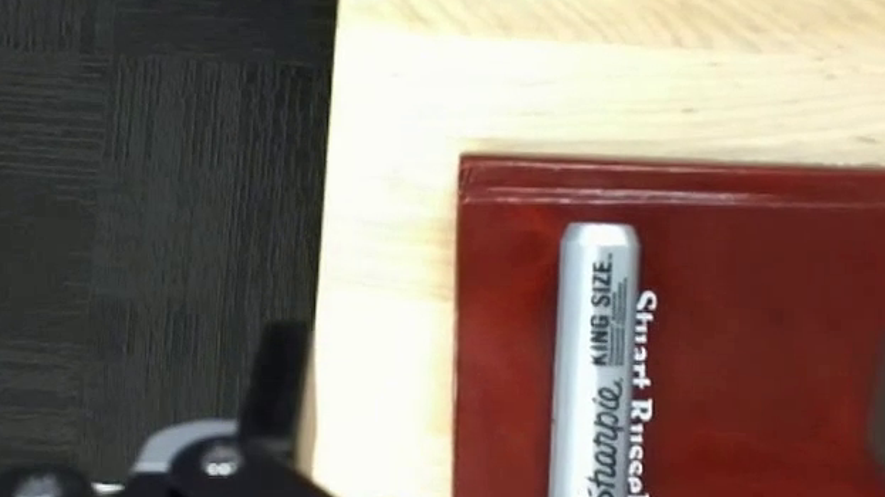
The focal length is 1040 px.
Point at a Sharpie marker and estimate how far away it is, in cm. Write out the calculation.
Location: (594, 394)
Endpoints: (552, 403), (630, 406)
Apparent size = sqrt((630 - 552)^2 + (406 - 403)^2) = 78 px
Real size ≈ 2.1 cm
Distance from the camera = focal length * real size / apparent size = 1040 * 2.1 / 78 = 28.0 cm
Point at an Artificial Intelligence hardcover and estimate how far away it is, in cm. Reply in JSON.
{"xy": [796, 337], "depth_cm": 28.7}
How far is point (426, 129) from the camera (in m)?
0.330
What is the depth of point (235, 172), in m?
1.197
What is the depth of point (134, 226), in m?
1.199
